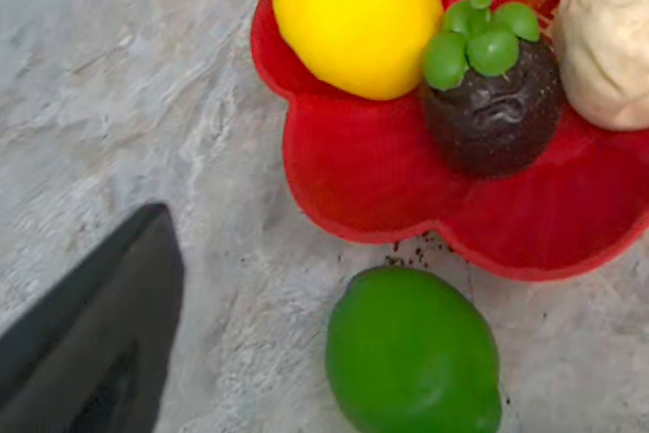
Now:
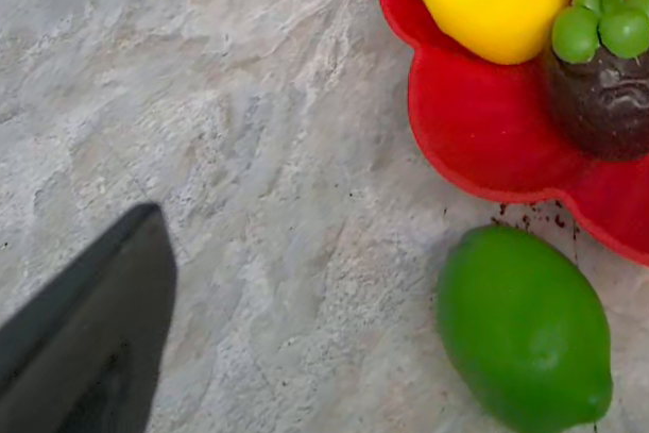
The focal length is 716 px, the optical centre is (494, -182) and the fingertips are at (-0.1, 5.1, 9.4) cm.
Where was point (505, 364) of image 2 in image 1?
[390, 409]
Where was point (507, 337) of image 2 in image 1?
[390, 381]
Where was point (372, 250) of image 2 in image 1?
[267, 313]
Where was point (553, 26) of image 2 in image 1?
[425, 54]
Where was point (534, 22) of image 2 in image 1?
[409, 53]
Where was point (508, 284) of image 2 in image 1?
[387, 327]
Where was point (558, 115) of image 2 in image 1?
[439, 143]
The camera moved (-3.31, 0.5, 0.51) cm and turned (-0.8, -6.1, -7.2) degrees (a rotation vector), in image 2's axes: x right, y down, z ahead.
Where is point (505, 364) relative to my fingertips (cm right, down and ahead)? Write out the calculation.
In image 1: (390, 409)
Lens distortion: small
Without the rotation = (390, 409) rotated by (0.8, 6.1, 7.2) degrees = (397, 371)
Parallax in x = 397 - 505 = -108 px
Pixels from centre = 397 - 494 = -97 px
Depth = (focal length * move right - pixels from centre * move ahead) / parallax = (716 * (-3.31) - (-97) * 0.51) / (-108) = (-2369.96 - (-49.47)) / (-108) = -2320.49 / (-108) = 21.5 cm
Right of the camera ~ 0.3 cm
Down from the camera ~ 15.3 cm
From the fingertips = (right, down, depth) - fingertips = (0.3, 15.3, 21.5) - (-0.1, 5.1, 9.4) = (0.4, 10.2, 12.1) cm
Between the fingers? no
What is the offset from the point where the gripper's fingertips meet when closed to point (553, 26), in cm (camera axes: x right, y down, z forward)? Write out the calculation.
In image 1: (425, 54)
Lens distortion: small
Without the rotation = (425, 54) rotated by (0.8, 6.1, 7.2) degrees = (473, 36)
Parallax in x = 473 - 553 = -80 px
Pixels from centre = 473 - 494 = -21 px
Depth = (focal length * move right - pixels from centre * move ahead) / parallax = (716 * (-3.31) - (-21) * 0.51) / (-80) = (-2369.96 - (-10.71)) / (-80) = -2359.25 / (-80) = 29.5 cm
Right of the camera ~ 2.5 cm
Down from the camera ~ 8.0 cm
From the fingertips = (right, down, depth) - fingertips = (2.5, 8.0, 29.5) - (-0.1, 5.1, 9.4) = (2.6, 2.9, 20.1) cm
Between the fingers? no
